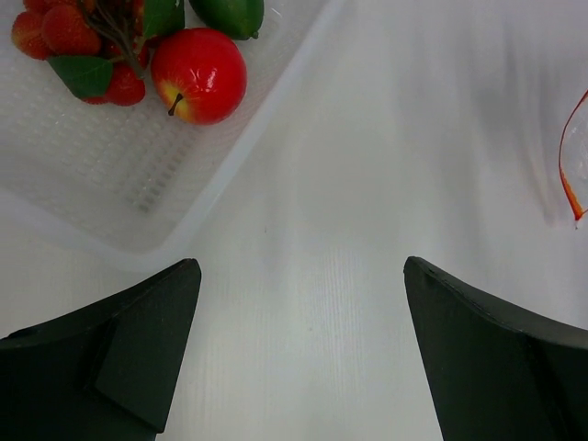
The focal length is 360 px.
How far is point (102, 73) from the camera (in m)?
0.273
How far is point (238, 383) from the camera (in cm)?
35.8
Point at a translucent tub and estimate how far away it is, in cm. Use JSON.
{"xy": [102, 175], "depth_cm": 33.3}
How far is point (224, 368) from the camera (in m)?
0.355
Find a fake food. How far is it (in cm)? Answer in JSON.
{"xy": [199, 75], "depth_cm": 29.4}
